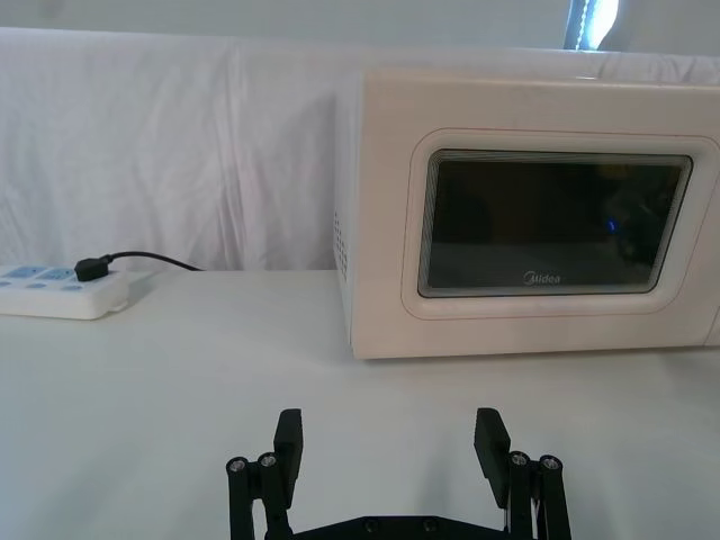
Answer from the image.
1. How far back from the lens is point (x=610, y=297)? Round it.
Roughly 0.41 m.
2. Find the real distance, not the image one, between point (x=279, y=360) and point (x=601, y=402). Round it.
Roughly 0.28 m.
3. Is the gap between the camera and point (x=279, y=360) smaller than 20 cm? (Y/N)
N.
